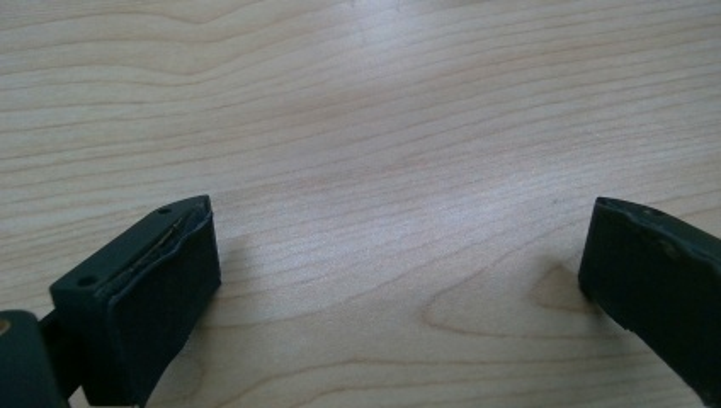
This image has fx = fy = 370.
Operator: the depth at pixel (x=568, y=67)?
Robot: It's 0.127 m away.
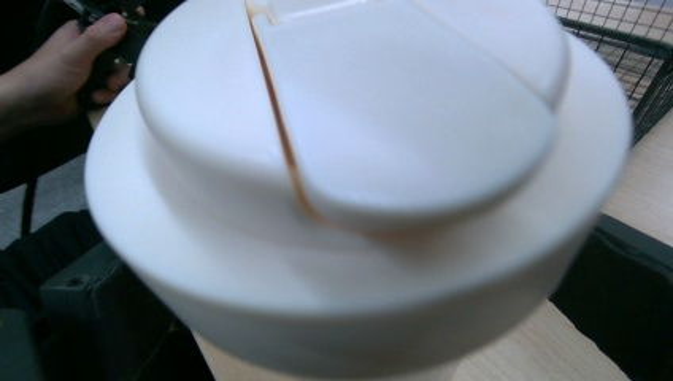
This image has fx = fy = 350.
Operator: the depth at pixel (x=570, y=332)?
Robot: It's 0.179 m away.
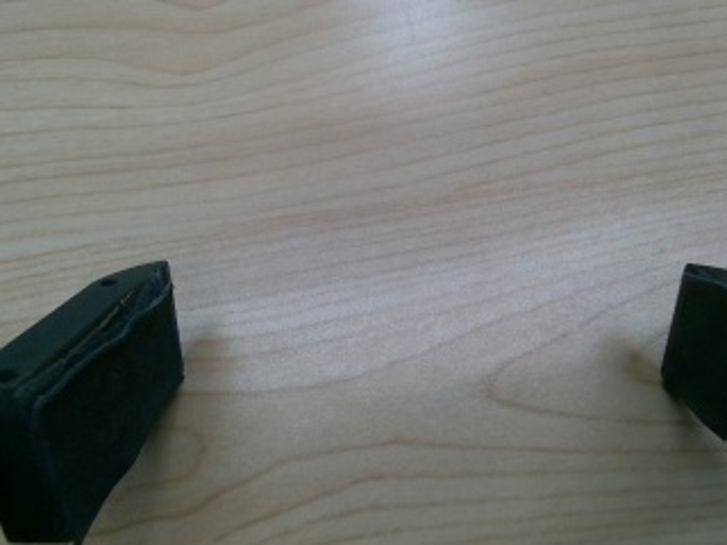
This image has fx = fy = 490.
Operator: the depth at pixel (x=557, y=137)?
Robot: It's 0.120 m away.
